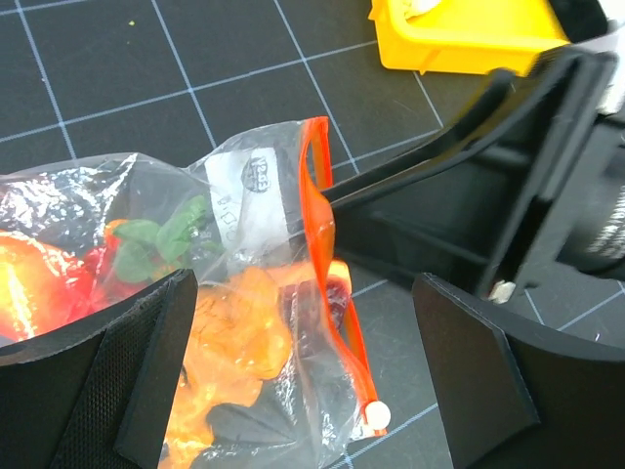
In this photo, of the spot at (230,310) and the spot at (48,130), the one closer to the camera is the spot at (230,310).
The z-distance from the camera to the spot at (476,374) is 10 cm.
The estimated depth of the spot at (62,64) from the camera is 31 cm.
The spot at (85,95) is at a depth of 31 cm.
